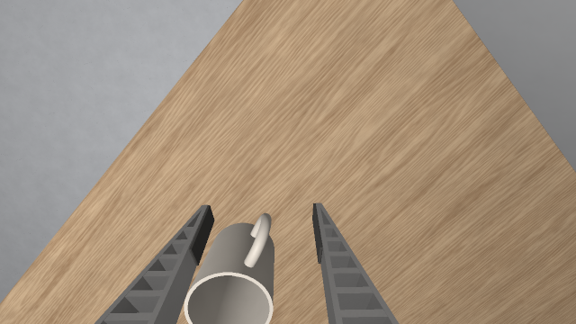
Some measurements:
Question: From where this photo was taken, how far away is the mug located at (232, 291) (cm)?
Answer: About 23.3 cm

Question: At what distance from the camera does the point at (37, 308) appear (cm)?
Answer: About 25.6 cm

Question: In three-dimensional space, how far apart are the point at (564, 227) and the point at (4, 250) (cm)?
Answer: About 197.6 cm

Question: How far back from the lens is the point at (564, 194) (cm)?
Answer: About 25.3 cm

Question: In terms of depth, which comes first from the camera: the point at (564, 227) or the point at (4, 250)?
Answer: The point at (564, 227)

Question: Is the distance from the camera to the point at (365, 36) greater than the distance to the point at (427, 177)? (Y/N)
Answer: N

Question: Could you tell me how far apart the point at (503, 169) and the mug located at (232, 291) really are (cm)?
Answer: About 33.8 cm

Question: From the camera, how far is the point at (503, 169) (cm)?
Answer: About 24.2 cm

